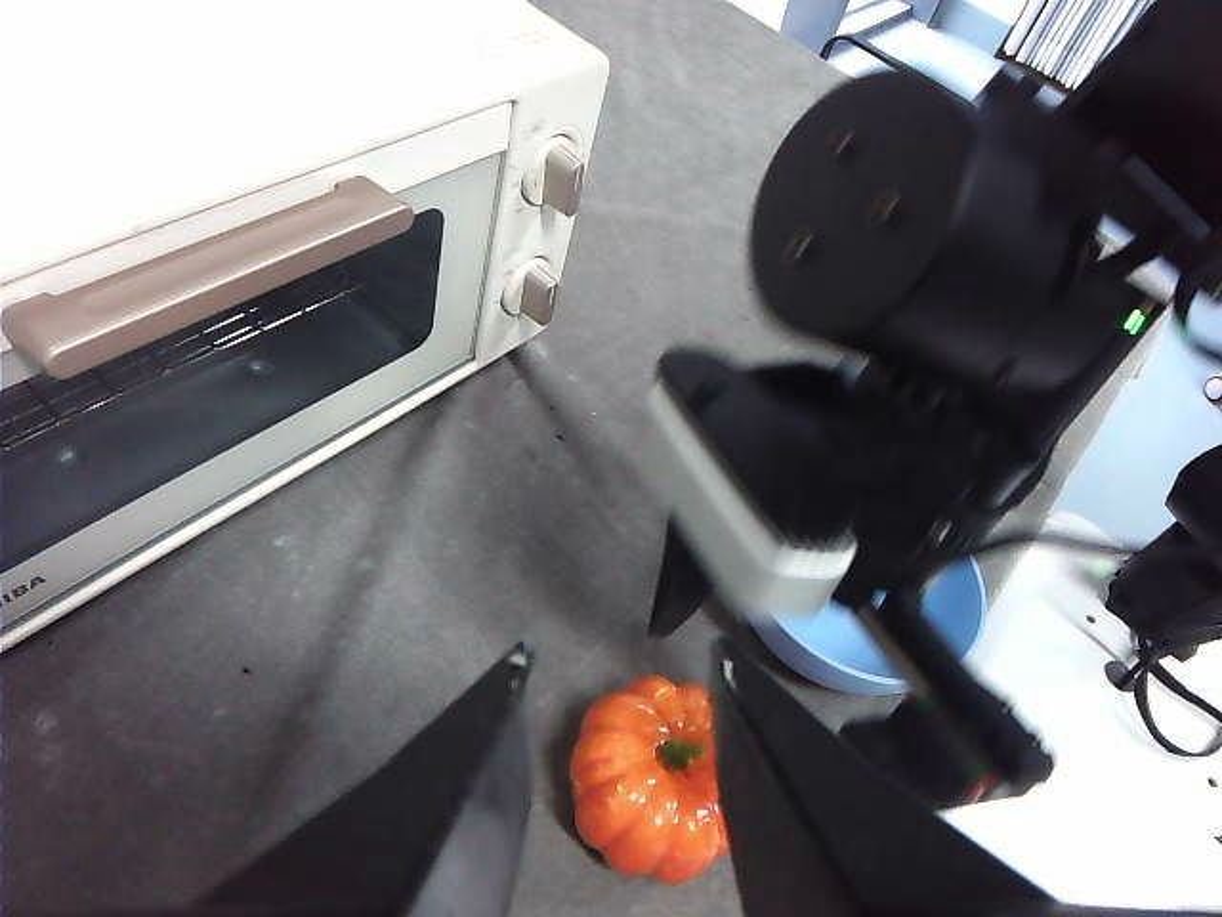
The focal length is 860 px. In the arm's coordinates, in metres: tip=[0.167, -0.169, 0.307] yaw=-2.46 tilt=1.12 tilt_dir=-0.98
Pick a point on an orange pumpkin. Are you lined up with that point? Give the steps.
Orange pumpkin: at (642, 772)
Going straight down, the gripper lands: below the image
Offset right in the image ≈ 0.050 m
Offset up in the image ≈ 0.091 m
Image right, in the arm's axes = (cos(yaw), sin(yaw)) = (cos(-2.46), sin(-2.46)) = (-0.777, -0.630)
Image up, in the arm's axes = (-sin(yaw), cos(yaw)) = (0.630, -0.777)
Move = offset right × image right + offset up × image up = 0.050 × (-0.777, -0.630) + 0.091 × (0.630, -0.777) = (0.018, -0.102) m
New position = tip + move = (0.167, -0.169) + (0.018, -0.102) = (0.185, -0.271) m
Length of the move = √(0.018² + (-0.102)²) = 0.104 m
Lined up (within 0.02 m)? 0.104 ≥ 0.02, so no
